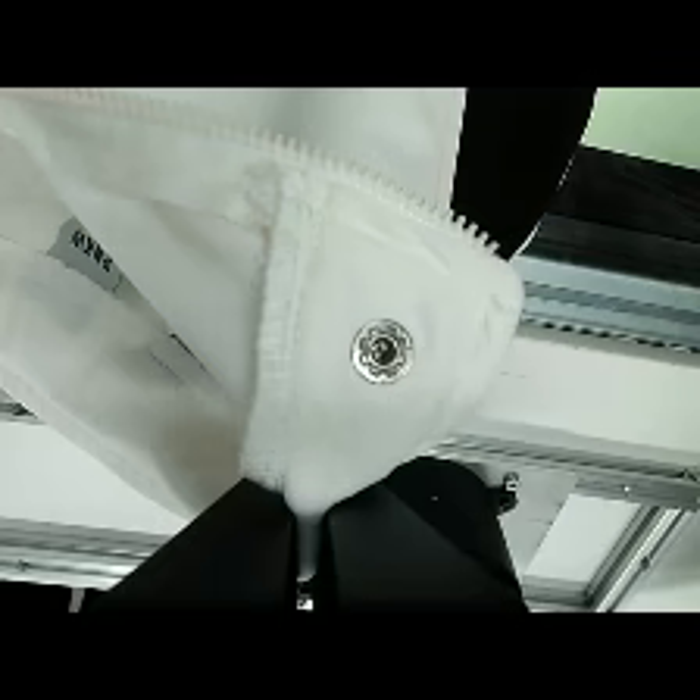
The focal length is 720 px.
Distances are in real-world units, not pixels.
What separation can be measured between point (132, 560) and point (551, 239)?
0.339 m

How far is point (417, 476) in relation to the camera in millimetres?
429

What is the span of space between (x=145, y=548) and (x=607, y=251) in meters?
0.343

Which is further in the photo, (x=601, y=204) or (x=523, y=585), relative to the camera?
(x=523, y=585)

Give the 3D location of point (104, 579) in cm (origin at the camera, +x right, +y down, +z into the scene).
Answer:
(-14.0, 13.5, 50.4)

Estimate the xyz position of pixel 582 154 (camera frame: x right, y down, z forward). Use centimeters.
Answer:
(13.4, -11.2, 34.4)

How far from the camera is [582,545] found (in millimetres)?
504

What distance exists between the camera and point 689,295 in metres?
0.384

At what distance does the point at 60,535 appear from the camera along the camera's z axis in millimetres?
484

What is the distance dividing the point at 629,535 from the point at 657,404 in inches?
4.75

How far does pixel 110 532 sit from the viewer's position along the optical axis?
0.482 metres

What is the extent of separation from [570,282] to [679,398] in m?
0.111

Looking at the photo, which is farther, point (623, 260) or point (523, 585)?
point (523, 585)

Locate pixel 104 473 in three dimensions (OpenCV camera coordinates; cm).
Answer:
(-12.5, 5.3, 45.0)

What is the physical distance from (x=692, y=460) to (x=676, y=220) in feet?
0.549

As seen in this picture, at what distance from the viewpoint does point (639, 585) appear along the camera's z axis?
521mm

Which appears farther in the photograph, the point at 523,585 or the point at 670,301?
the point at 523,585

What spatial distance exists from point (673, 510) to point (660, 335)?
0.142 metres

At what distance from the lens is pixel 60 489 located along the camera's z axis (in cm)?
45.7

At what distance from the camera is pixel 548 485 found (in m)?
0.451

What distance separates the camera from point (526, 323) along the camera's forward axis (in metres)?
0.391
